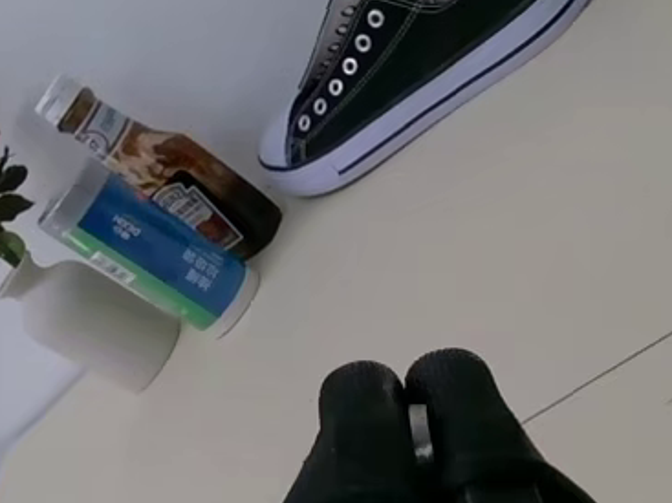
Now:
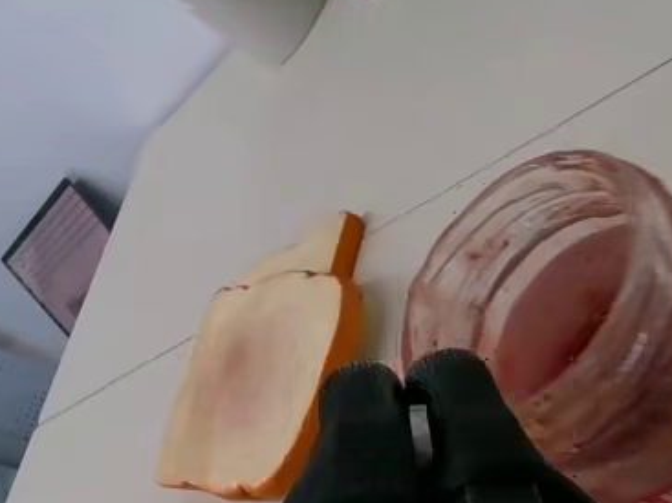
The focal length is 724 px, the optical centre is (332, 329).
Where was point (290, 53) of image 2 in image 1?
[147, 383]
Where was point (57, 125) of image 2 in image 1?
out of view
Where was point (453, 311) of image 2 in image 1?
out of view
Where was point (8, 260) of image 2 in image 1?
out of view
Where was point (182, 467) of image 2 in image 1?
out of view
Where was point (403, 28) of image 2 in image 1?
[248, 377]
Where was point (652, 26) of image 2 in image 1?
hidden
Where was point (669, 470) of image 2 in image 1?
out of view
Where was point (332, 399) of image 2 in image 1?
on the gripper
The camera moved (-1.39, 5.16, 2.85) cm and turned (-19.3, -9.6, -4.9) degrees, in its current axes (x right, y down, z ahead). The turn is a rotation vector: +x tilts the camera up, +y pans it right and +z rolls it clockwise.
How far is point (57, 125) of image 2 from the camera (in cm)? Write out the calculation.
In image 1: out of view, so can't triangulate
Depth ≈ 96.3 cm
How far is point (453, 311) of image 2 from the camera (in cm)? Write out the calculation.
In image 1: out of view, so can't triangulate
Depth ≈ 14.0 cm
